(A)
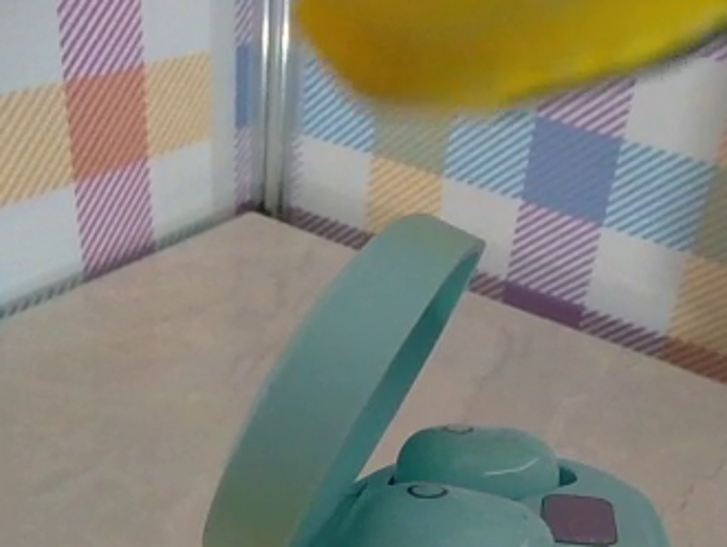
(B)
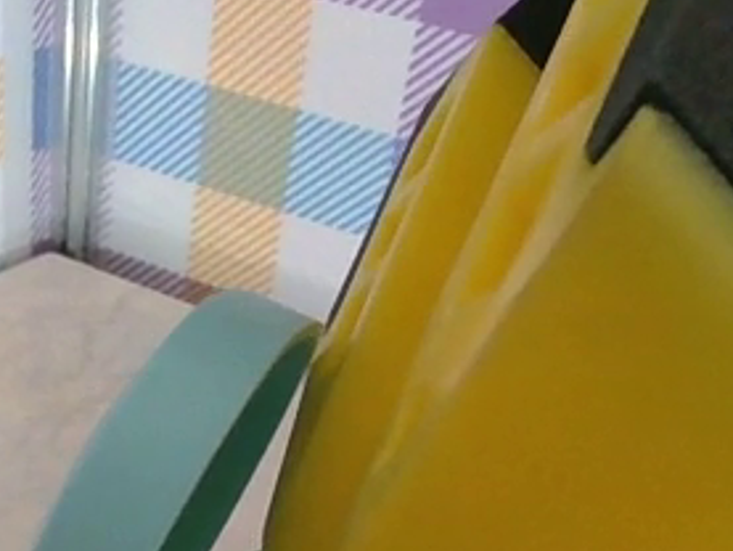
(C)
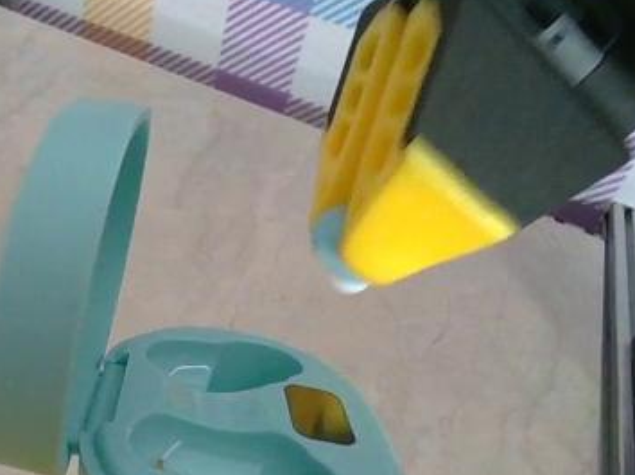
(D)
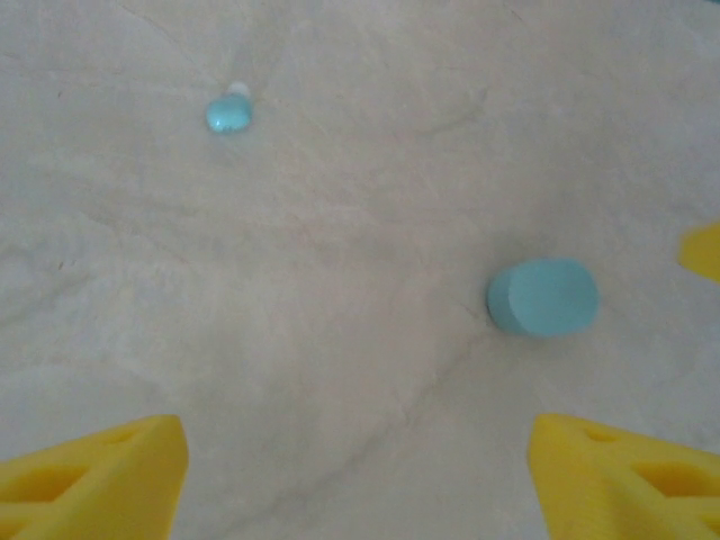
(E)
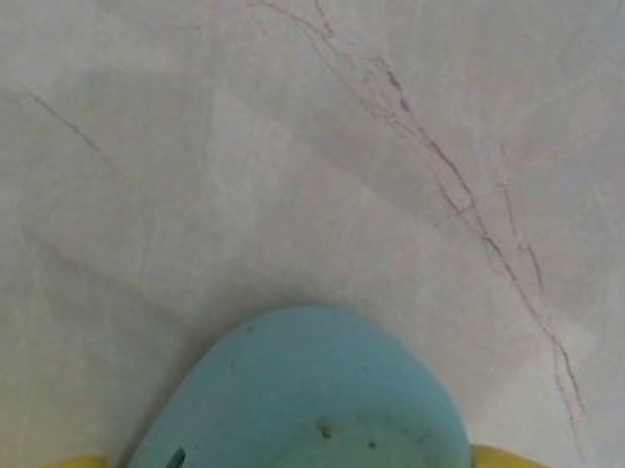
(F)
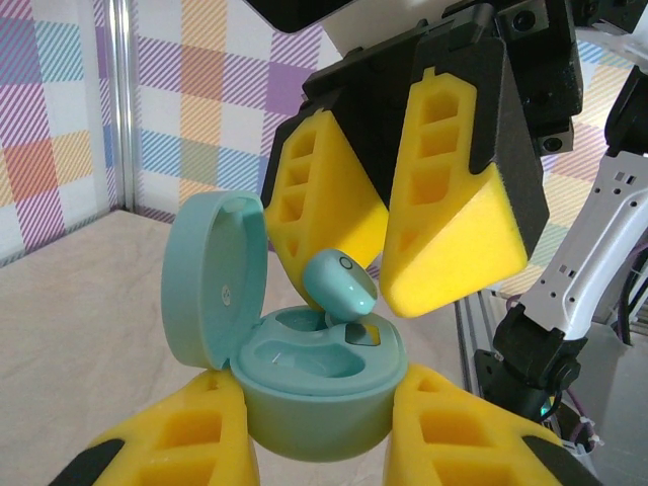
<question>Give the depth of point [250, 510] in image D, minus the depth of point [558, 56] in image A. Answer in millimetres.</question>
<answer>91 millimetres</answer>
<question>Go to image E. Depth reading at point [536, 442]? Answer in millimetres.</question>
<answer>117 millimetres</answer>
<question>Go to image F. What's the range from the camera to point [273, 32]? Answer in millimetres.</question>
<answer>703 millimetres</answer>
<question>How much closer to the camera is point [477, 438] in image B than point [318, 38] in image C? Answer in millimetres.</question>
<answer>694 millimetres</answer>
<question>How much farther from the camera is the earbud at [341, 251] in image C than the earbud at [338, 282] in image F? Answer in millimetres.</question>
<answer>78 millimetres</answer>
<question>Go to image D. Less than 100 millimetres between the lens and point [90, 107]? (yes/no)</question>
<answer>No</answer>
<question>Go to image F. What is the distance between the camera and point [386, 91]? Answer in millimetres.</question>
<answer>140 millimetres</answer>
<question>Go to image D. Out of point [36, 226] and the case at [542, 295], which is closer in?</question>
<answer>Point [36, 226]</answer>
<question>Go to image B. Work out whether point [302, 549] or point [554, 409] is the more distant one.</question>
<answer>Point [302, 549]</answer>
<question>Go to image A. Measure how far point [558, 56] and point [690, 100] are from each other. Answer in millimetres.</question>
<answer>704 millimetres</answer>
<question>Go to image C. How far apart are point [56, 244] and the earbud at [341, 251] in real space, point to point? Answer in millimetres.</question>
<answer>119 millimetres</answer>
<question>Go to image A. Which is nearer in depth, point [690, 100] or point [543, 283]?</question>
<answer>Point [690, 100]</answer>
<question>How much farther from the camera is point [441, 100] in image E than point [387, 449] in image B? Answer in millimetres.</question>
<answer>30 millimetres</answer>
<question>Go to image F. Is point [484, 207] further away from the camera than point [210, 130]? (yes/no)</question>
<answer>No</answer>
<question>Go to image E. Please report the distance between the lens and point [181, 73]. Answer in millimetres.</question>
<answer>90 millimetres</answer>
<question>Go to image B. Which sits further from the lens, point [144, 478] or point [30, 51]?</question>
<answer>Point [30, 51]</answer>
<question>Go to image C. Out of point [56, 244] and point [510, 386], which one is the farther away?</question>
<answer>Point [510, 386]</answer>
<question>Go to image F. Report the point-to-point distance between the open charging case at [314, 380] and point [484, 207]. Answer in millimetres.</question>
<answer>53 millimetres</answer>
